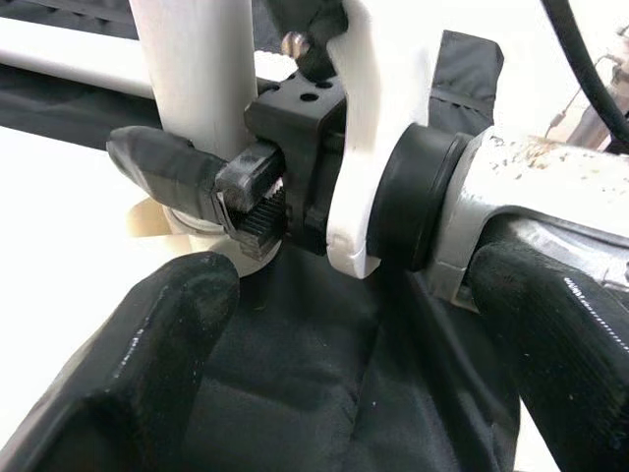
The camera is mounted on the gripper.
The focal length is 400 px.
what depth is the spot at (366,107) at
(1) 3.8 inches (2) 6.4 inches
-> (1)
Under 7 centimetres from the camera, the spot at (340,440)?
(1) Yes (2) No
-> (2)
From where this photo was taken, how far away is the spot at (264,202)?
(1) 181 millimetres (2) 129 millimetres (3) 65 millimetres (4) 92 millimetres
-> (2)
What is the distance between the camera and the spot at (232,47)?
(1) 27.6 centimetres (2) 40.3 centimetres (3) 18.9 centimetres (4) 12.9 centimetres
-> (4)
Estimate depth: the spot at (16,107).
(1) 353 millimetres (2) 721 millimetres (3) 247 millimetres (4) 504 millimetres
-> (3)
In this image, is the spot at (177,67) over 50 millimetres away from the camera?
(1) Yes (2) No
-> (1)
